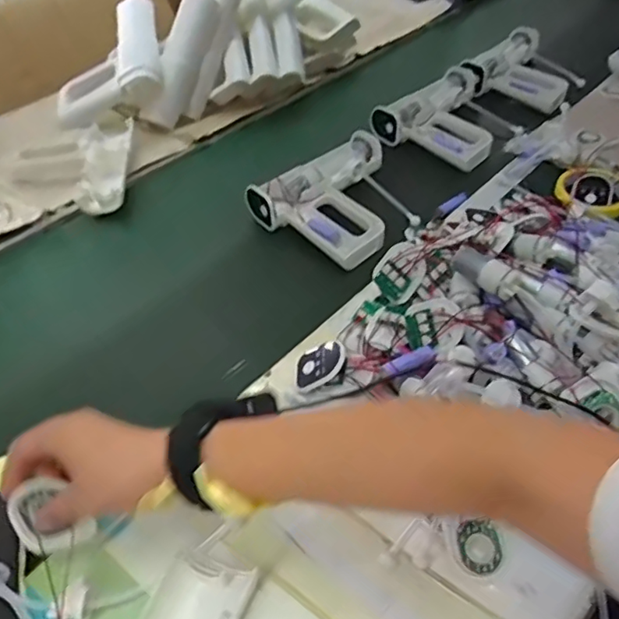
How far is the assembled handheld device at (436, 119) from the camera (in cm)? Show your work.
Opposite edges: (372, 131), (477, 76)
Real size ≈ 19.4 cm
Size in pixels = √((477 − 372)² + (131 − 76)²) = 119 px
Focal length ≈ 550 px
Distance from the camera = focal length × real size ÷ size in pixels = 550 × 19.4 ÷ 119 = 89.7 cm
